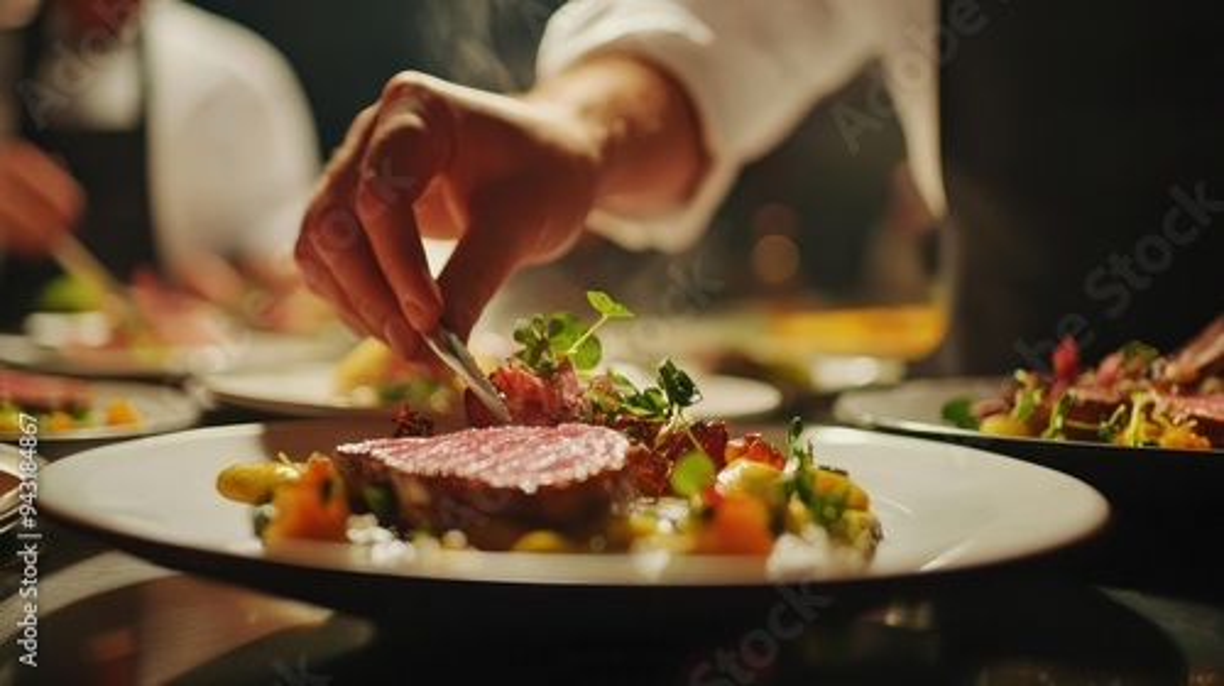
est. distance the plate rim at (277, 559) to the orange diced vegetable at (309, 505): 8.3 centimetres
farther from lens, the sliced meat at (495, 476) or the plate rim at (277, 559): the sliced meat
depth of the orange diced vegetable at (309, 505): 53.7 centimetres
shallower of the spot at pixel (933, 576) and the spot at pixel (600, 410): the spot at pixel (933, 576)
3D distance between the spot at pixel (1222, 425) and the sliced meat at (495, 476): 25.9 centimetres
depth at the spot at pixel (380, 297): 68.2 centimetres
